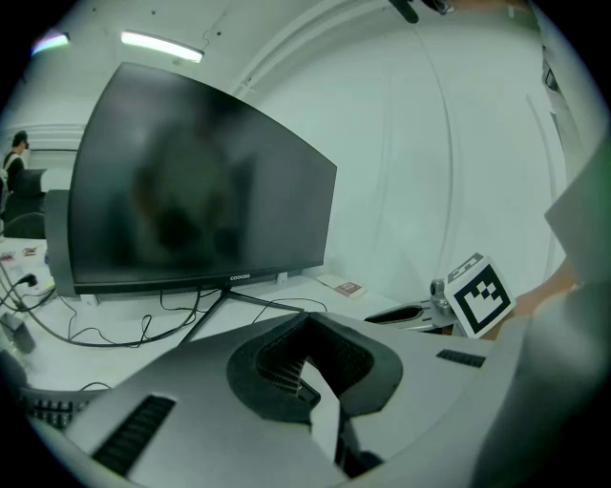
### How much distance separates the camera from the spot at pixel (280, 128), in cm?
26.7cm

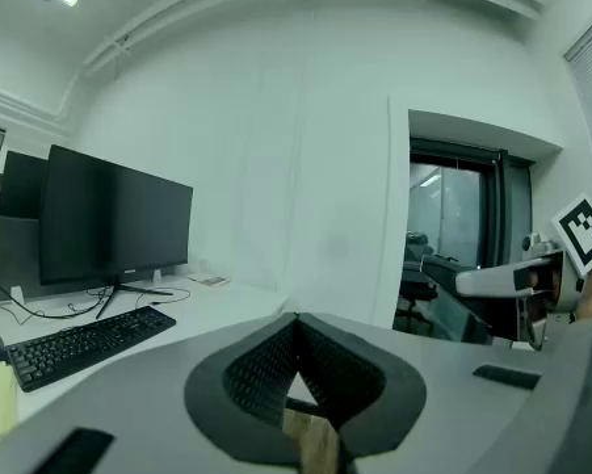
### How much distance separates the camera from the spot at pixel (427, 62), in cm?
79.8cm

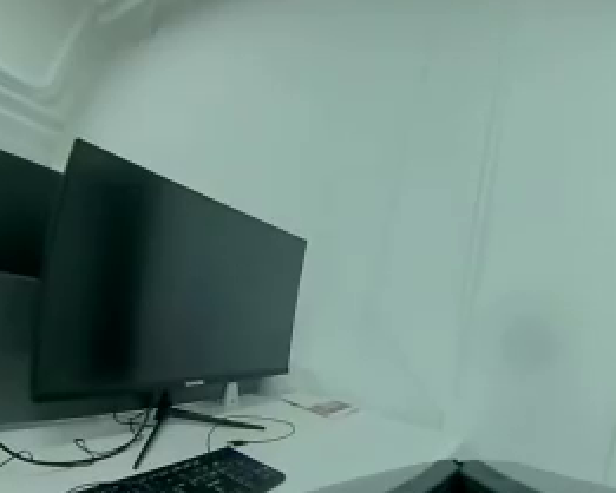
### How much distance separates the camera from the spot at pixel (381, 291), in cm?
110.4cm

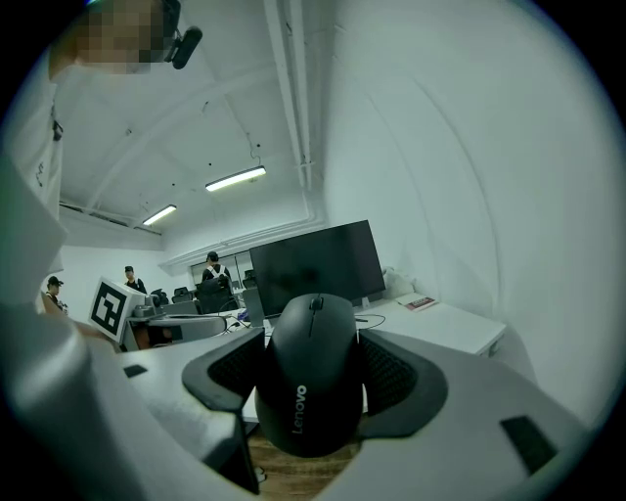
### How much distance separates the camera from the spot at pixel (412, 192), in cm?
63.7cm

